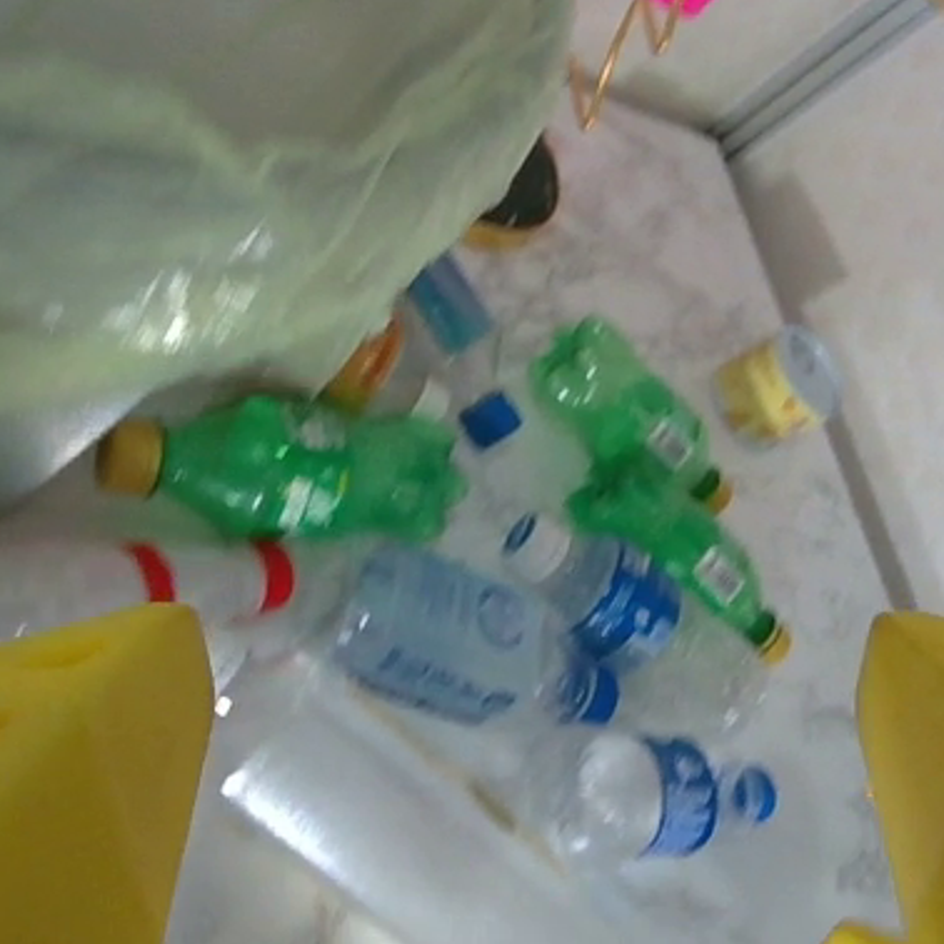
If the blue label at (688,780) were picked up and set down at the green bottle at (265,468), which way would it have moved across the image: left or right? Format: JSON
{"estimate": "left"}
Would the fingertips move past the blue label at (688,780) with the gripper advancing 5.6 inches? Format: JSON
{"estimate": false}
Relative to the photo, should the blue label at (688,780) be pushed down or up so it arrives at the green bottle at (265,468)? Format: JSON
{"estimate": "up"}
